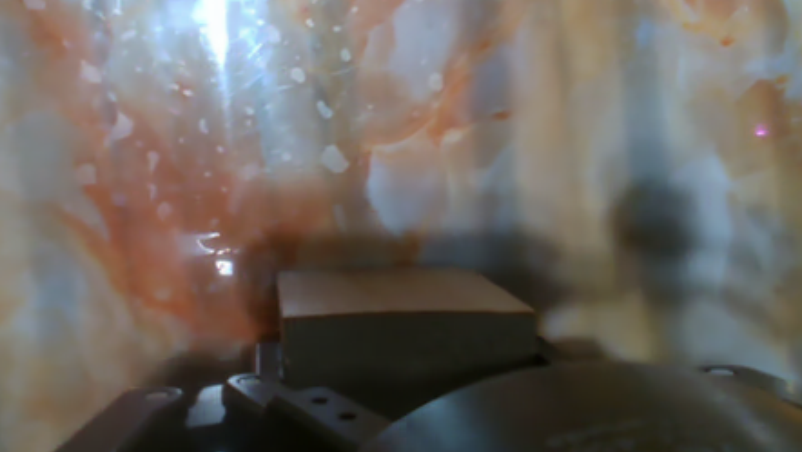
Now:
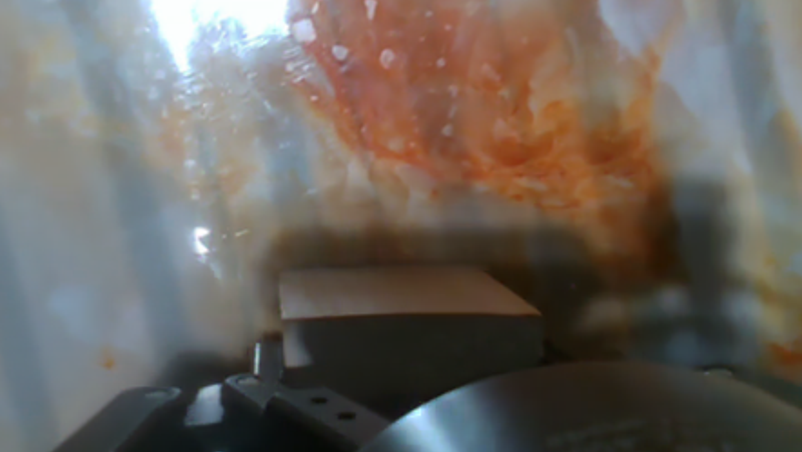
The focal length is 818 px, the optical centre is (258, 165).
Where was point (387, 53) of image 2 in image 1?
[164, 206]
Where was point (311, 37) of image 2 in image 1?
[92, 181]
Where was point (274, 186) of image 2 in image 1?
[38, 321]
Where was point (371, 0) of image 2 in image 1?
[153, 154]
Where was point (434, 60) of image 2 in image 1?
[207, 219]
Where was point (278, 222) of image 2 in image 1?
[38, 357]
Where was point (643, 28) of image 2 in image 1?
[407, 213]
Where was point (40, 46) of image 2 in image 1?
out of view
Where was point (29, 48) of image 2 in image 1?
out of view
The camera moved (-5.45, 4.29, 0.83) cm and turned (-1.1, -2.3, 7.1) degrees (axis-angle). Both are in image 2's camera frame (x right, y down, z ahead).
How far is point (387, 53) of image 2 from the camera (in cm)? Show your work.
In image 1: (164, 206)
Lens distortion: small
Corrected for the turn = (164, 206) rotated by (1.1, 2.3, -7.1) degrees = (202, 199)
Disparity in x = 202 − 387 = -185 px
Pixels from centre = 202 − 258 = -56 px
Depth = (focal length × move right − pixels from centre × move ahead) ÷ disparity = (818 × (-5.45) − (-56) × 0.83) ÷ (-185) = (-4458.1 − (-46.48)) ÷ (-185) = -4411.62 ÷ (-185) = 23.8 cm
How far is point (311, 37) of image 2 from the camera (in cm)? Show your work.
In image 1: (92, 181)
Lens distortion: small
Corrected for the turn = (92, 181) rotated by (1.1, 2.3, -7.1) degrees = (128, 183)
Disparity in x = 128 − 311 = -183 px
Pixels from centre = 128 − 258 = -130 px
Depth = (focal length × move right − pixels from centre × move ahead) ÷ disparity = (818 × (-5.45) − (-130) × 0.83) ÷ (-183) = (-4458.1 − (-107.9)) ÷ (-183) = -4350.2 ÷ (-183) = 23.8 cm
